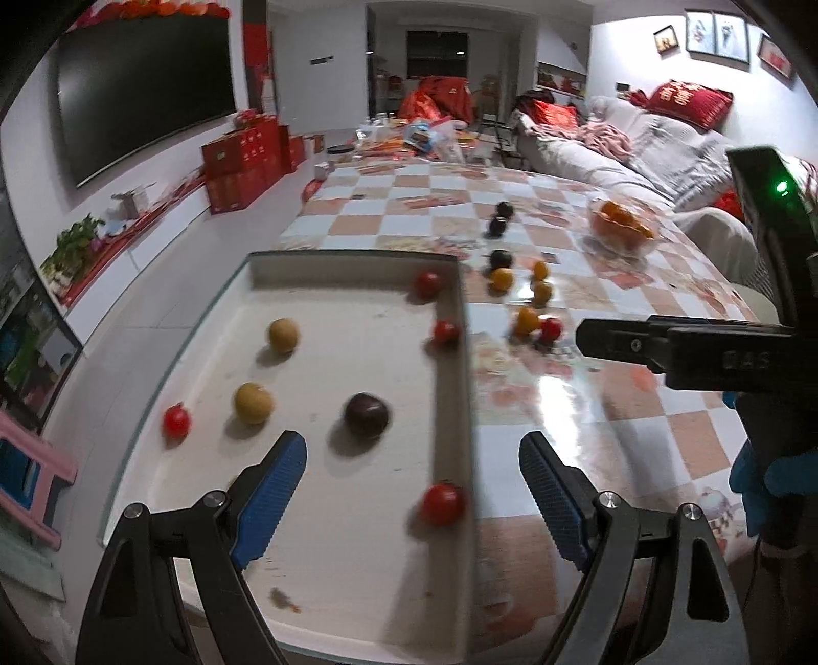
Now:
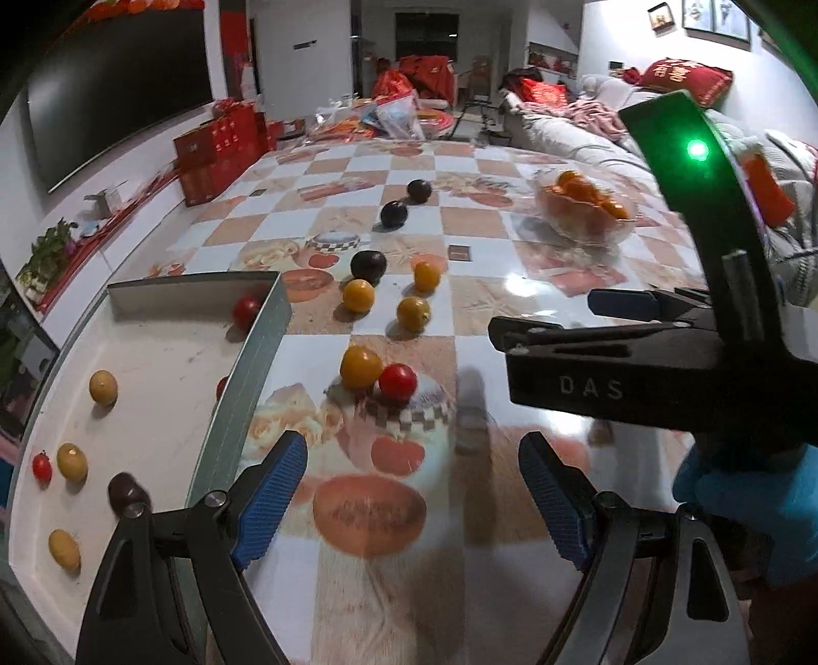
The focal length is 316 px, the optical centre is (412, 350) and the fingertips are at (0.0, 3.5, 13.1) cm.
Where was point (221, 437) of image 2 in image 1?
[469, 361]
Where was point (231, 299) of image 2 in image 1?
[406, 273]
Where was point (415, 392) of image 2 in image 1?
[558, 337]
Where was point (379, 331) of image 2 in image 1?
[522, 303]
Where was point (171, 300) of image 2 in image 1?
[327, 271]
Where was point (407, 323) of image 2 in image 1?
[540, 298]
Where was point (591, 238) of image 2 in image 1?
[628, 251]
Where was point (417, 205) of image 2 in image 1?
[506, 221]
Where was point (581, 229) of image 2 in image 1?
[622, 245]
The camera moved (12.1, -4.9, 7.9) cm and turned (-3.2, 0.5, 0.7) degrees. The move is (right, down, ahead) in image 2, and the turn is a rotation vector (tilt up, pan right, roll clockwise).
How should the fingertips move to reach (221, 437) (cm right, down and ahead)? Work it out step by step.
Same point in image 1: (469, 361)
Lens distortion: too large to triangulate
Estimated depth ≈ 12.3 cm
Right of the camera ≈ -8.8 cm
Down from the camera ≈ 4.1 cm
Offset = (right, down, depth) - fingertips = (-8.8, 4.1, 12.3) - (0.0, 3.5, 13.1) = (-8.8, 0.6, -0.8) cm
Between the fingers? no
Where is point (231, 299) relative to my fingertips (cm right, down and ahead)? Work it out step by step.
Same point in image 1: (406, 273)
Lens distortion: too large to triangulate
Estimated depth ≈ 19.8 cm
Right of the camera ≈ -13.0 cm
Down from the camera ≈ -3.6 cm
Offset = (right, down, depth) - fingertips = (-13.0, -3.6, 19.8) - (0.0, 3.5, 13.1) = (-13.0, -7.1, 6.7) cm
Between the fingers? no
